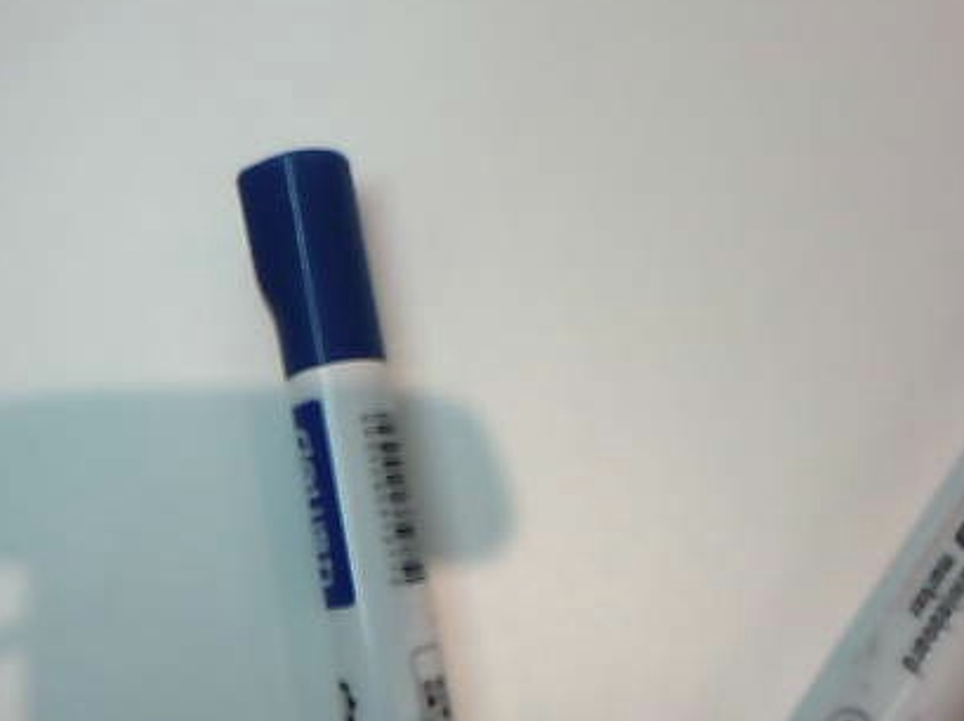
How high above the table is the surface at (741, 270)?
0.0 centimetres
